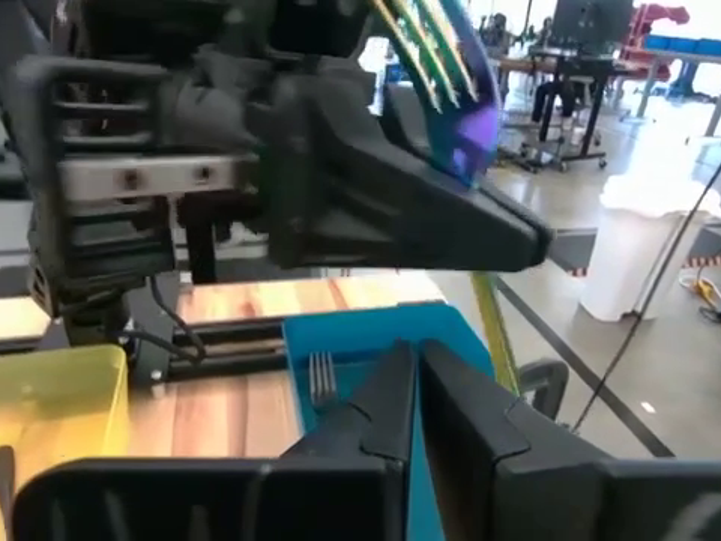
Need the farther of point (x=639, y=128) and point (x=565, y=241) from the camera. Answer in JSON.
Answer:
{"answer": "point (x=639, y=128)"}
Need the farther of point (x=709, y=335) and point (x=281, y=487) from the camera. Answer in JSON.
Answer:
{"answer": "point (x=709, y=335)"}
Need the farther of point (x=478, y=161) and point (x=412, y=329) from the camera. Answer in JSON.
Answer:
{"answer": "point (x=412, y=329)"}
How far is point (x=305, y=232) from where the picture was taken, in metres? Answer in JSON.
Answer:
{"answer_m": 0.153}
From point (x=281, y=487), how far is point (x=709, y=335), in metres? Answer in JSON.
Answer:
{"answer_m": 2.667}
